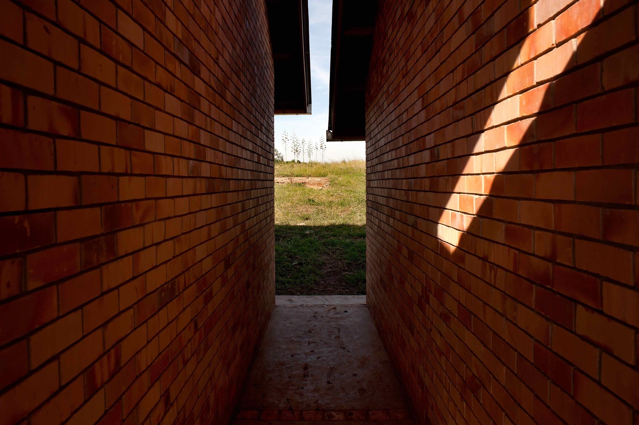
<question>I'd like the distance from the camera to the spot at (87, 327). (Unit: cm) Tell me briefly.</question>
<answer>The depth of the spot at (87, 327) is 89.9 centimetres.</answer>
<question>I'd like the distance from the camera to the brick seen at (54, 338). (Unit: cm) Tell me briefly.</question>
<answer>The depth of the brick seen at (54, 338) is 83.3 centimetres.</answer>
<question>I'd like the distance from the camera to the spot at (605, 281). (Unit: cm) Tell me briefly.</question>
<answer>The depth of the spot at (605, 281) is 85.6 centimetres.</answer>
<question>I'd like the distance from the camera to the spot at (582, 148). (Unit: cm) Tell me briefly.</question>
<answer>The depth of the spot at (582, 148) is 90.0 centimetres.</answer>
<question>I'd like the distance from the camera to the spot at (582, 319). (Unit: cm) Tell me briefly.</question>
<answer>The depth of the spot at (582, 319) is 90.1 centimetres.</answer>
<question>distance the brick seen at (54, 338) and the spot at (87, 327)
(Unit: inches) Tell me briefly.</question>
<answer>distance from the brick seen at (54, 338) to the spot at (87, 327) is roughly 2.8 inches</answer>
